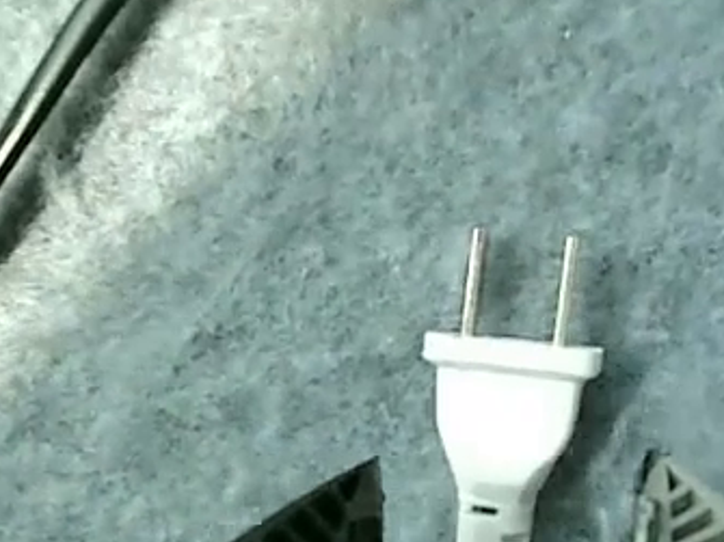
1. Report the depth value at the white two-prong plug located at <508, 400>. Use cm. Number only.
13.1
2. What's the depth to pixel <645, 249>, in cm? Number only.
13.8
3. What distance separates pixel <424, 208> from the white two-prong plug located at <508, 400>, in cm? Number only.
3.1
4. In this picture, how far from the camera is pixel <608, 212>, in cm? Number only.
13.9
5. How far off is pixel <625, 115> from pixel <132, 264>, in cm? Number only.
7.5
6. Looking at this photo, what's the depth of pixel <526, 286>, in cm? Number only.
14.1
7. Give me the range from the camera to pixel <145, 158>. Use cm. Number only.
14.8
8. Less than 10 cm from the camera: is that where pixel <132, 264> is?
no
